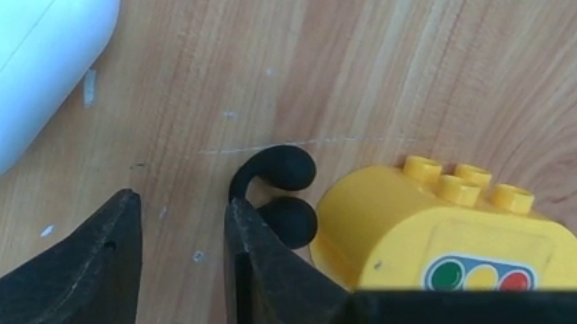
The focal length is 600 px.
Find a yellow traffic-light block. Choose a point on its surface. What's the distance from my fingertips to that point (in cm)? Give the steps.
Where the fingertips would meet: at (180, 208), depth ≈ 14.9 cm
Yellow traffic-light block: at (424, 229), depth ≈ 13.5 cm
Forward = object depth − fingertip depth = 13.5 − 14.9 = -1.4 cm
Right of the fingertips ≈ 5.6 cm
Down from the fingertips ≈ 0.3 cm
Distance = √(forward² + right² + down²) = √((-1.4)² + 5.6² + 0.3²) = 5.8 cm
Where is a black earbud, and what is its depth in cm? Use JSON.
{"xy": [281, 164], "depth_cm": 14.9}
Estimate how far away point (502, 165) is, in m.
0.173
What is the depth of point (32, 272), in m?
0.096
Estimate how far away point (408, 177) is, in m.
0.154
